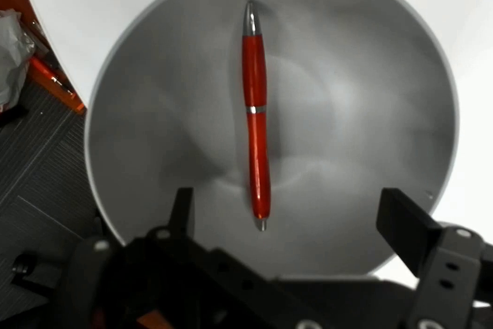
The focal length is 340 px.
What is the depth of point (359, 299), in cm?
8.8
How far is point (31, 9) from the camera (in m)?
0.840
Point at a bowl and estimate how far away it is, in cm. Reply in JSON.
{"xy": [362, 110], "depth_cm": 20.8}
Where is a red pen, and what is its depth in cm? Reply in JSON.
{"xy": [254, 60], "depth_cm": 18.7}
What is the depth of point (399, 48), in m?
0.162
